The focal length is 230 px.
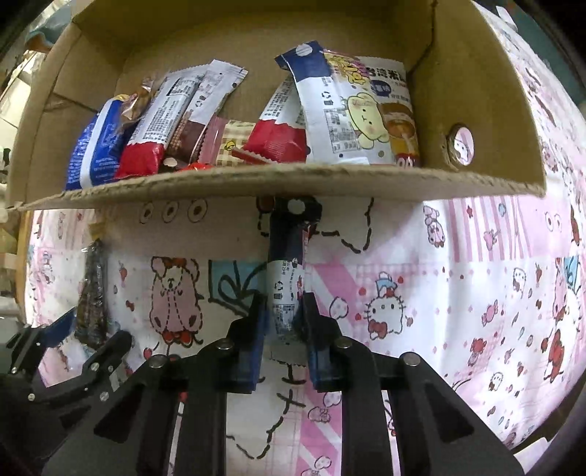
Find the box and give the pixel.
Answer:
[278, 179]

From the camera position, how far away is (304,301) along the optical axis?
0.110m

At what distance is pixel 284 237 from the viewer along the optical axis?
11.4 centimetres

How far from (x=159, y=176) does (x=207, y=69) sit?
5.42 inches

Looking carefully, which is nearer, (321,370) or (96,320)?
(321,370)

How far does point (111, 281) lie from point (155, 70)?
192 millimetres

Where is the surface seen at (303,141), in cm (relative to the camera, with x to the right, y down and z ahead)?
(0.9, -5.0, 10.3)

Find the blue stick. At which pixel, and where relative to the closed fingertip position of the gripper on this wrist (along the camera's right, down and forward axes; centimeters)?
(285, 271), offset (-0.1, -2.3, -1.8)

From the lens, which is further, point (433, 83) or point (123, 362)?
point (123, 362)

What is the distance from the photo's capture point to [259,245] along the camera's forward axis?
13.1cm

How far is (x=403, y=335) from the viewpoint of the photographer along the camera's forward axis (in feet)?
0.359

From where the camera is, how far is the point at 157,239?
139mm

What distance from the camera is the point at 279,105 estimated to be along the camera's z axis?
0.349 feet

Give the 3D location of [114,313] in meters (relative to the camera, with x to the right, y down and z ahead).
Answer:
(-0.132, 0.054, 0.134)

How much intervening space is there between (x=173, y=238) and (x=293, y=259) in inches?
3.26

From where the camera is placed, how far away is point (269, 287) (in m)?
0.113

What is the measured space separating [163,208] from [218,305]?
0.078 meters

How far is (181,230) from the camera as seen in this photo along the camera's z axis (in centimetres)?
13.7

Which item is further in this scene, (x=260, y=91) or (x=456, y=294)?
(x=260, y=91)
